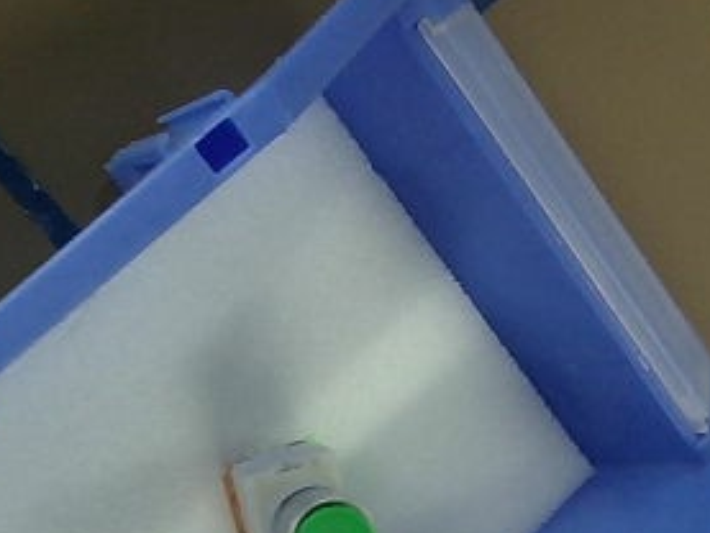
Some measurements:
What's the distance to the blue bin seen at x=519, y=175 from the camera position? 35.3 centimeters
What's the spatial distance between the point at x=34, y=465 and the point at x=301, y=180? 13.0 centimeters
